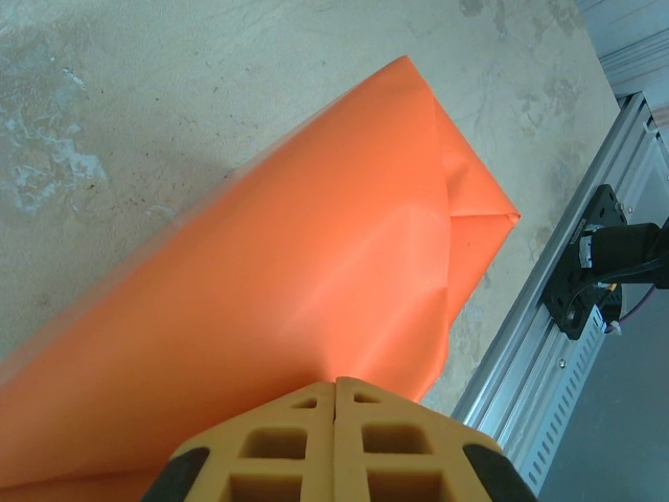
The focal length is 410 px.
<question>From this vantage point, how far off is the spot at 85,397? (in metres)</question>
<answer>0.074 m</answer>
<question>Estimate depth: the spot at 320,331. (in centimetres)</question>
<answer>9.2 cm</answer>
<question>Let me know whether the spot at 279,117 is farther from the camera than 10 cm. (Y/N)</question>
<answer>Y</answer>
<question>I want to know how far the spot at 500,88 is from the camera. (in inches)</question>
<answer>15.8 in</answer>
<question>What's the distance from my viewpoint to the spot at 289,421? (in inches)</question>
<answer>2.8 in</answer>
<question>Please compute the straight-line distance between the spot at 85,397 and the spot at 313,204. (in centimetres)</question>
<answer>5.9 cm</answer>
